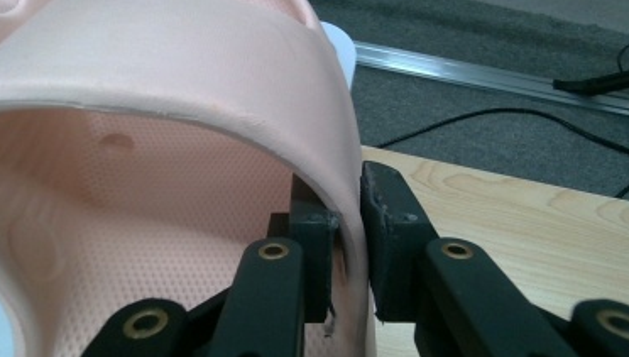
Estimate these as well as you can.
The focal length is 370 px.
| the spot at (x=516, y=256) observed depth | 30.8 cm |
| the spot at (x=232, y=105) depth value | 7.1 cm |
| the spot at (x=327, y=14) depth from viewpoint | 126.2 cm |
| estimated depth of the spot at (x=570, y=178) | 104.9 cm |
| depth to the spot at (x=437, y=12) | 128.0 cm |
